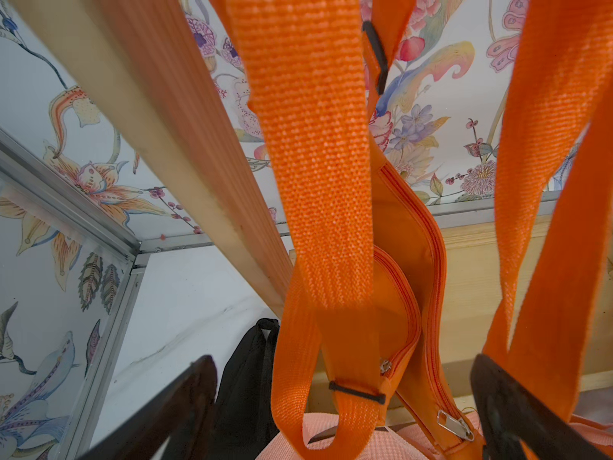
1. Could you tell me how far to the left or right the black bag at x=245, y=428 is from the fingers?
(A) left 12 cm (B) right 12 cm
A
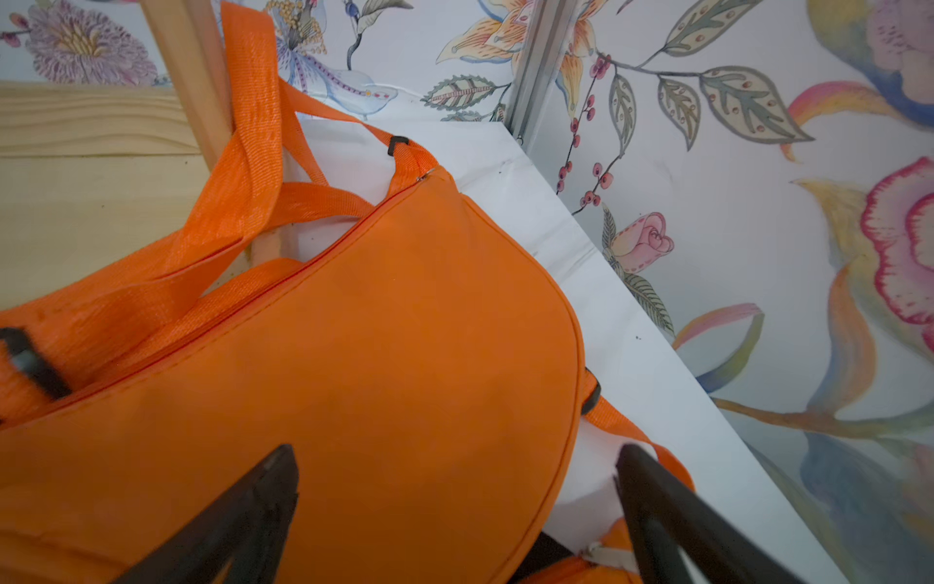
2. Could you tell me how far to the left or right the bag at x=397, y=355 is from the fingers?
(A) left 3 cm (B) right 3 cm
A
